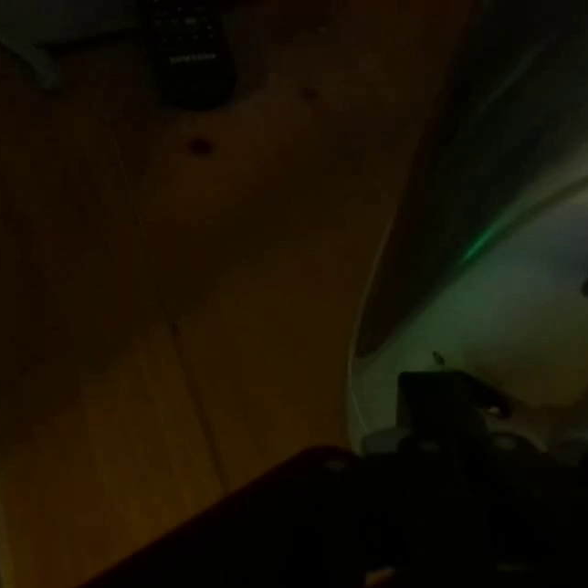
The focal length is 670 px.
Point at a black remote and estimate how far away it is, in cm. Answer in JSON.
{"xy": [192, 62], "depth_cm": 36.9}
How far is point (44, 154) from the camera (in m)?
0.355
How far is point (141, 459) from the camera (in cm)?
26.8
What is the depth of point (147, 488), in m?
0.262
